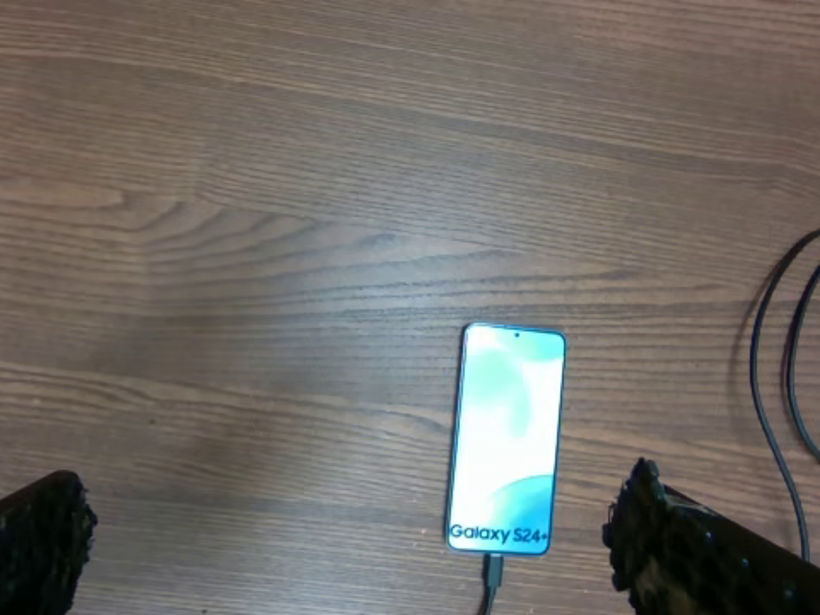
<question>Determine if the end effector, advanced 13 centimetres along its pointing direction, would still be short of the phone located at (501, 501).</question>
<answer>Yes</answer>
<question>Relative to my gripper, is the phone on the left or the right?</question>
<answer>Right</answer>
